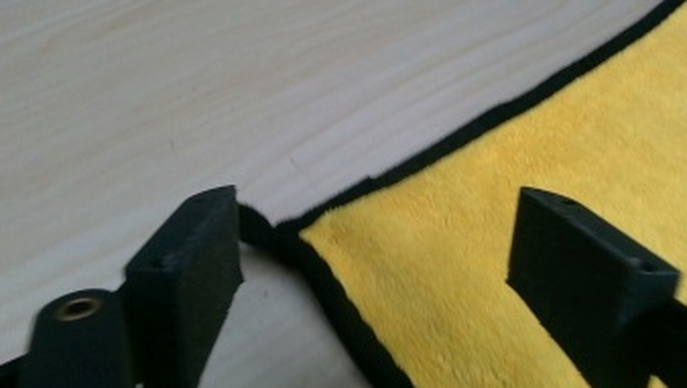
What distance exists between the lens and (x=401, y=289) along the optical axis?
0.157 meters

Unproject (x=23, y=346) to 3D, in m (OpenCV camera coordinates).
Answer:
(-0.103, 0.049, 0.140)

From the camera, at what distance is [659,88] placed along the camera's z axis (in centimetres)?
22.3

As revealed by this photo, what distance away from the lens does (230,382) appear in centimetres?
13.8

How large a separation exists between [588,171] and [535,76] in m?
0.064

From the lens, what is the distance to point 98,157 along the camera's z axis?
183mm

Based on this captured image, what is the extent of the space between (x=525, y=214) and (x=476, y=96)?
0.128 metres

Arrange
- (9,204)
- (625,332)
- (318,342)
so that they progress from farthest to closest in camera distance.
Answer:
(9,204)
(318,342)
(625,332)

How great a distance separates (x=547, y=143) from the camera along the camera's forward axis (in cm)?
19.7

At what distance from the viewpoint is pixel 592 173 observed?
18.9 centimetres

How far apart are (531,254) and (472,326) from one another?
6.2cm

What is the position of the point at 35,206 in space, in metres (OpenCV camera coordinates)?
(-0.119, 0.005, 0.168)

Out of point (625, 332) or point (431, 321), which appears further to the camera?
point (431, 321)

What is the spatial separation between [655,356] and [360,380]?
0.291ft

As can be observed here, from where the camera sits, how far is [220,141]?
7.53 inches

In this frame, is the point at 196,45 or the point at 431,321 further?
the point at 196,45

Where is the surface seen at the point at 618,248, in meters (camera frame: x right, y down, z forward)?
(0.046, 0.009, 0.074)

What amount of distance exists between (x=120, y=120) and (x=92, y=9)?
9.0 centimetres

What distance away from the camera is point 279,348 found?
145 millimetres

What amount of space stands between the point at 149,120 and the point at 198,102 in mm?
23

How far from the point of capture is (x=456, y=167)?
0.614ft

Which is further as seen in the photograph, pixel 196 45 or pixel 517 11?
pixel 517 11

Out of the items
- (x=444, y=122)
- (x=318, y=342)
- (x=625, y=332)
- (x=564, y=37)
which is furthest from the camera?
(x=564, y=37)
